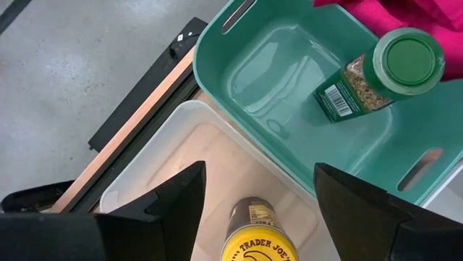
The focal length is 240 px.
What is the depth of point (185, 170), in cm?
9.5
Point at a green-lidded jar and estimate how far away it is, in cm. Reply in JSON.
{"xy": [396, 72], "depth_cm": 14.4}
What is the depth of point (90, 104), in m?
1.118
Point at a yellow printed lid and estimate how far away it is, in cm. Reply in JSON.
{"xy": [257, 243], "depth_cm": 14.1}
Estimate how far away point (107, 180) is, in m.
0.243
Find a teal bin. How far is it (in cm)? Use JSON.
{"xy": [275, 43], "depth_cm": 25.6}
